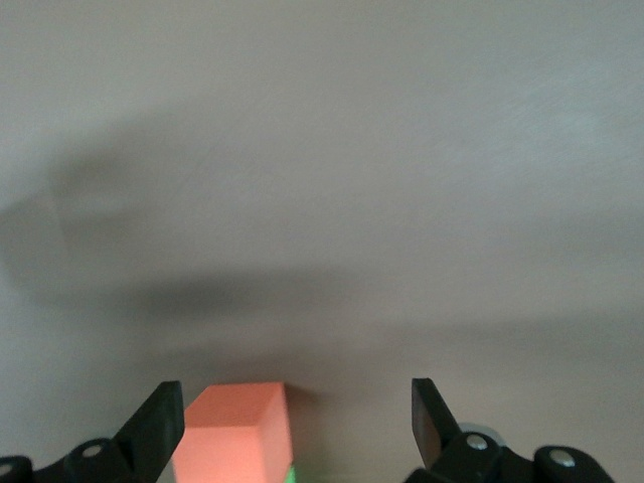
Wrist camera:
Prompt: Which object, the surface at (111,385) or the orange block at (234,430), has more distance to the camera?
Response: The surface at (111,385)

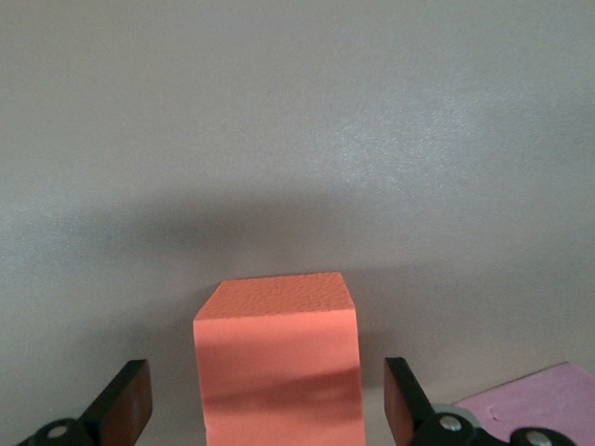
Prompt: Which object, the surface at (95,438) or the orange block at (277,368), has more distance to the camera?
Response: The orange block at (277,368)

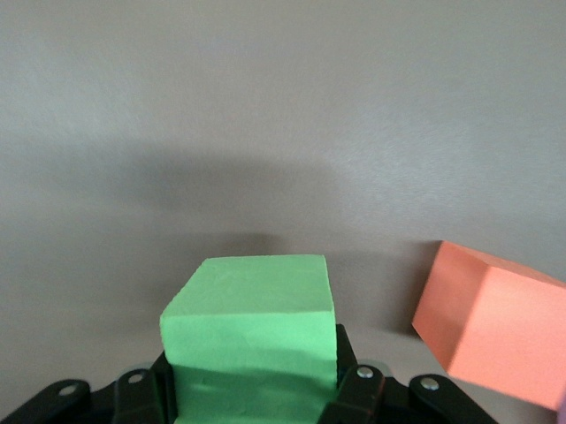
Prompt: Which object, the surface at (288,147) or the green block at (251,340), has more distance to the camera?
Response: The surface at (288,147)

